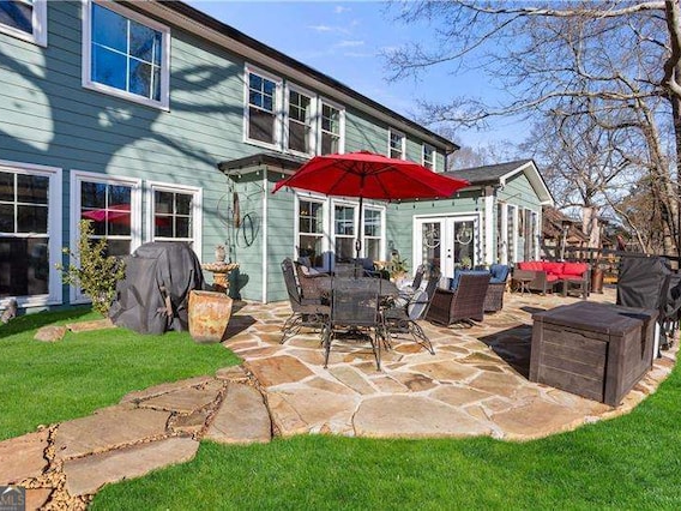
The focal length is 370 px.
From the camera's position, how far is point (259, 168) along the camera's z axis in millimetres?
7877

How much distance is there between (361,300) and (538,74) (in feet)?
28.2

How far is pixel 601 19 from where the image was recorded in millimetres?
8288

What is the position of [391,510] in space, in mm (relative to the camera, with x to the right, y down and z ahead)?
(259, 1300, 1880)

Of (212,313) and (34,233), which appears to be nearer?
(212,313)

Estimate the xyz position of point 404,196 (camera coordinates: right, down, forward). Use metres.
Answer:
(1.04, -0.97, 6.01)

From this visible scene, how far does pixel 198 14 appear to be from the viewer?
24.3 ft

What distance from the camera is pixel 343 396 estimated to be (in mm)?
3226

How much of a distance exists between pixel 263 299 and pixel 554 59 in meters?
9.22

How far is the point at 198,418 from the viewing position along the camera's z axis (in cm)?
277

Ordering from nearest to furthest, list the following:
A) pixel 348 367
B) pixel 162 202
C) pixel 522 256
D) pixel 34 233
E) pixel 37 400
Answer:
pixel 37 400
pixel 348 367
pixel 34 233
pixel 162 202
pixel 522 256

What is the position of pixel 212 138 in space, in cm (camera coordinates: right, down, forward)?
(-287, -263, 820)

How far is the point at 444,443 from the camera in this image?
2.52 m

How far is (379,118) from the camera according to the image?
12.4m

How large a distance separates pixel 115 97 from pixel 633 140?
63.4 feet

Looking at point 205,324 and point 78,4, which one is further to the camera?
point 78,4

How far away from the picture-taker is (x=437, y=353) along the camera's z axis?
4.58 metres

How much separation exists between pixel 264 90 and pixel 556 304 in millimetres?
8727

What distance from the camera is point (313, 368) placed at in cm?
390

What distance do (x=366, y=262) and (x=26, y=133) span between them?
22.9 ft

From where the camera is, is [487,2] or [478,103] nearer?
[487,2]

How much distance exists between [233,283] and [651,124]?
39.3 ft

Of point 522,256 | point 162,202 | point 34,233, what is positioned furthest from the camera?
point 522,256
